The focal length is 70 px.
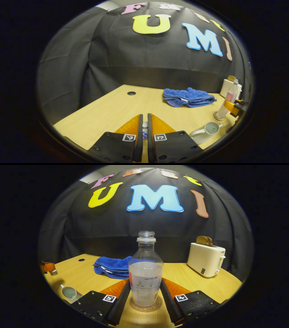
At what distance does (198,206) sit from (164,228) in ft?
1.115

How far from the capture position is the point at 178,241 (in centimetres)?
39.5

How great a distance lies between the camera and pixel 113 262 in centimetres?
32.5

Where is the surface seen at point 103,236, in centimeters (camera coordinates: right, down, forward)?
(-28.4, -9.4, 43.2)

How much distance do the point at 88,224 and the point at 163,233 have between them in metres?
0.568

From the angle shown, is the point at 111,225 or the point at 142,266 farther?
the point at 111,225

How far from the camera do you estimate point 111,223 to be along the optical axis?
0.408 metres

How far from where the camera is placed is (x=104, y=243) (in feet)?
1.452

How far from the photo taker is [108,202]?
377 millimetres

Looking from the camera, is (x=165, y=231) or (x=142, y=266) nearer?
(x=142, y=266)

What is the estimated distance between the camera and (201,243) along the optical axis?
11.14 inches

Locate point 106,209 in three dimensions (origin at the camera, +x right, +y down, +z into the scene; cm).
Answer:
(-27.0, -30.6, 38.9)

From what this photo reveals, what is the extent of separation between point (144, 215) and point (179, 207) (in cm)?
22.8

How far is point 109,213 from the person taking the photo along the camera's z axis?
0.393 m

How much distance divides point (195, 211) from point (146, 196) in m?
0.341

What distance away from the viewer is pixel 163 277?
0.280 m

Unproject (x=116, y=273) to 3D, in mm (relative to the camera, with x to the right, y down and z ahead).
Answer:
(-117, 115, 264)

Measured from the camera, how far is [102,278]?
0.239 m

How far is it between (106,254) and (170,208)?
1.794 ft

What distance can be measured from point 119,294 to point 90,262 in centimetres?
44.6
